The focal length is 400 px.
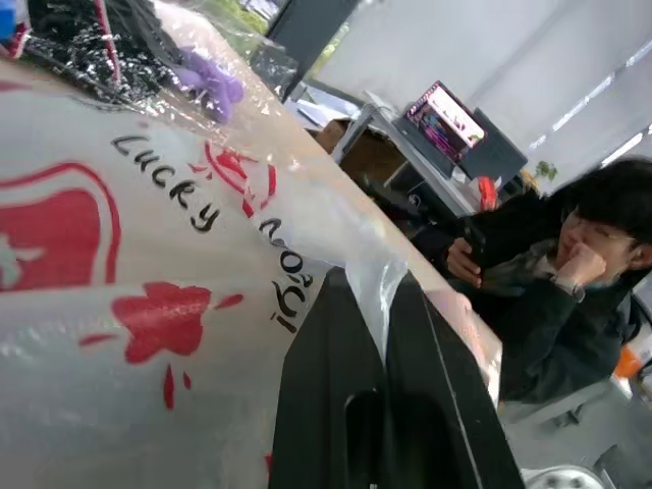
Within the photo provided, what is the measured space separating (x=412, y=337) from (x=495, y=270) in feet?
2.93

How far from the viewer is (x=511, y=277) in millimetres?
875

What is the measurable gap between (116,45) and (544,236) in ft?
2.94

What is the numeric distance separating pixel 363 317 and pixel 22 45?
0.35m

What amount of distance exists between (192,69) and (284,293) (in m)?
0.39

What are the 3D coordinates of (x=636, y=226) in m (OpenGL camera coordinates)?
(0.620, 0.042, -0.795)

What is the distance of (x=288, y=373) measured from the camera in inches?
2.44

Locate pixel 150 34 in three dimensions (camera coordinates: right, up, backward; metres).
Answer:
(-0.160, 0.193, -0.356)

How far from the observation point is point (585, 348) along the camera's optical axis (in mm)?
872

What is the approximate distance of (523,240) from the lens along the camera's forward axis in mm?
904

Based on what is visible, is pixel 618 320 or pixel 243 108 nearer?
pixel 243 108

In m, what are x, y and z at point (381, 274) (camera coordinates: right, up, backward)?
(0.010, -0.005, -0.077)

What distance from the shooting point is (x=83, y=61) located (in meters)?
0.31

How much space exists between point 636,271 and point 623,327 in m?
0.13

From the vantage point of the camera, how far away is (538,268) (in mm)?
868

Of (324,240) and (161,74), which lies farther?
(161,74)

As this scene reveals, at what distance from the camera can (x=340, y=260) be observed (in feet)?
0.28

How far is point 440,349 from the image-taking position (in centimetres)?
6.4

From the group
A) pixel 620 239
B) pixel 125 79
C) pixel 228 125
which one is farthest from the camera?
pixel 620 239

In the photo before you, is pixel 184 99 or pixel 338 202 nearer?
pixel 338 202

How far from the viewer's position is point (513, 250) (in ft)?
2.95

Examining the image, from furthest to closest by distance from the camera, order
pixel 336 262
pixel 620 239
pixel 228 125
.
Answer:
pixel 620 239, pixel 228 125, pixel 336 262

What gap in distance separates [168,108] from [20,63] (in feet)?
0.38
